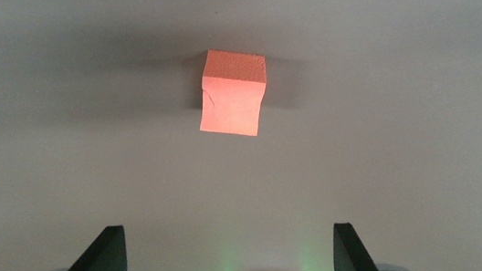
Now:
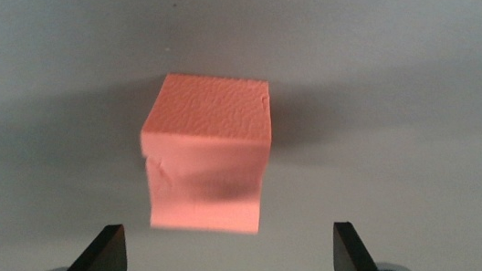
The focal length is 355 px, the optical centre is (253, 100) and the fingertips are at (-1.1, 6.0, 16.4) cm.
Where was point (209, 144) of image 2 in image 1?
[235, 83]
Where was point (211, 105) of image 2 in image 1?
[235, 65]
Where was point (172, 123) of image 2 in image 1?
[217, 73]
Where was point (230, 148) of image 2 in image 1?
[245, 86]
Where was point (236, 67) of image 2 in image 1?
[247, 47]
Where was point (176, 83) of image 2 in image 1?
[214, 54]
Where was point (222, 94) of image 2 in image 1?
[240, 61]
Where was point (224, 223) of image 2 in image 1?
[239, 129]
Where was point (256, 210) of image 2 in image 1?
[257, 124]
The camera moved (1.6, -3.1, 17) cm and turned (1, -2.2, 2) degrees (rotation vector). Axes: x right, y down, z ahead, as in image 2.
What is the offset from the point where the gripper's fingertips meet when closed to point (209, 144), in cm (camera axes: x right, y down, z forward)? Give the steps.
In image 1: (235, 83)
Lens distortion: small
Without the rotation = (235, 83) rotated by (-1, 2.2, -2) degrees = (248, 90)
Disparity in y = 90 − 144 = -54 px
Pixels from centre = 90 − 100 = -10 px
Depth = (focal length × move down − pixels from centre × move ahead) / disparity = (355 × (-3.1) − (-10) × 17) / (-54) = (-1100.5 − (-170)) / (-54) = -930.5 / (-54) = 17.2 cm
Right of the camera = (x − centre x) × depth / focal length = (209 − 253) × 17.2 / 355 = -2.1 cm
Down from the camera = (y − centre y) × depth / focal length = (144 − 100) × 17.2 / 355 = 2.1 cm
Offset = (right, down, depth) − fingertips = (-2.1, 2.1, 17.2) − (-1.1, 6.0, 16.4) = (-1.0, -3.9, 0.8) cm
Would closing now pinch that exact spot? no
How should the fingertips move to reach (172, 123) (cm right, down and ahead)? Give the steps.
In image 1: (217, 73)
Lens distortion: small
Without the rotation = (217, 73) rotated by (-1, 2.2, -2) degrees = (230, 80)
Disparity in x = 230 − 172 = 58 px
Pixels from centre = 230 − 253 = -23 px
Depth = (focal length × move right − pixels from centre × move ahead) / disparity = (355 × 1.6 − (-23) × 17) / 58 = (568 − (-391)) / 58 = 959 / 58 = 16.5 cm
Right of the camera = (x − centre x) × depth / focal length = (172 − 253) × 16.5 / 355 = -3.8 cm
Down from the camera = (y − centre y) × depth / focal length = (123 − 100) × 16.5 / 355 = 1.1 cm
Offset = (right, down, depth) − fingertips = (-3.8, 1.1, 16.5) − (-1.1, 6.0, 16.4) = (-2.7, -4.9, 0.1) cm
Would closing now pinch that exact spot? no
